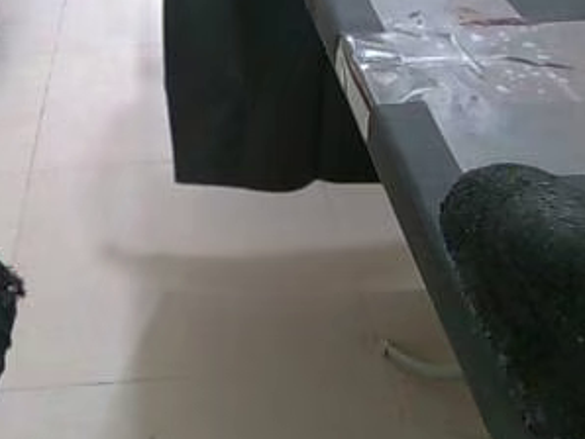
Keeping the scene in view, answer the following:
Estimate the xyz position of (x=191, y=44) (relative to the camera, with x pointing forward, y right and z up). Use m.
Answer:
(1.011, -0.130, 0.224)

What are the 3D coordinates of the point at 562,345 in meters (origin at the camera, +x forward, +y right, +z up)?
(0.084, 0.026, -0.012)

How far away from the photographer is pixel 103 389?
1.10 metres

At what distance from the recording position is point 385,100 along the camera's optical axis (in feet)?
0.99

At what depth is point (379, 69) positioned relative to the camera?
320mm

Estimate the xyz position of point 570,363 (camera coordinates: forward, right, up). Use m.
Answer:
(0.083, 0.027, -0.014)

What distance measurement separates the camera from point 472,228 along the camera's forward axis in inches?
4.03

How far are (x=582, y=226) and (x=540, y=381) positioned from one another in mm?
17

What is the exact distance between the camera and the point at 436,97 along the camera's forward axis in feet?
0.98

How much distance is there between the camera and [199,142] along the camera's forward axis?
3.656 feet

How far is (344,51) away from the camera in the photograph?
1.117 ft

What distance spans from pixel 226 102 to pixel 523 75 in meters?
0.78

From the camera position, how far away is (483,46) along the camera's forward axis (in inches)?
13.15

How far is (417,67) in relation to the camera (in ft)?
1.05
